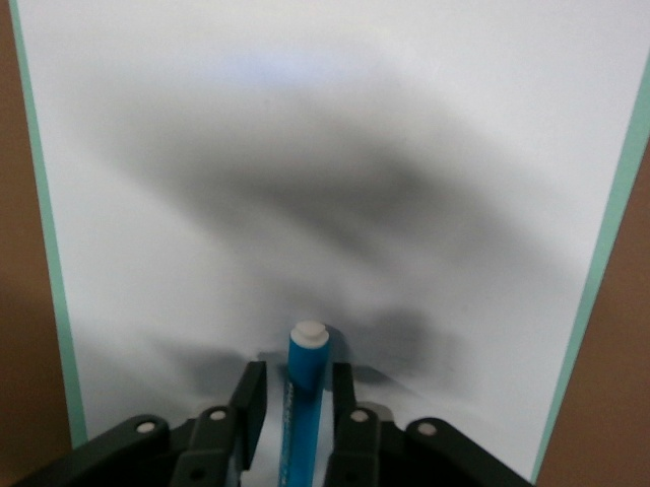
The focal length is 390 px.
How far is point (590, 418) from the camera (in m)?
0.169
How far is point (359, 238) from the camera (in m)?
0.150
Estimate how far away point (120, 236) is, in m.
0.157
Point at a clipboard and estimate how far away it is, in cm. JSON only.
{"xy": [335, 152], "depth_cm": 14.2}
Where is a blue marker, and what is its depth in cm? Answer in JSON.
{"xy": [303, 401], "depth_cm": 15.9}
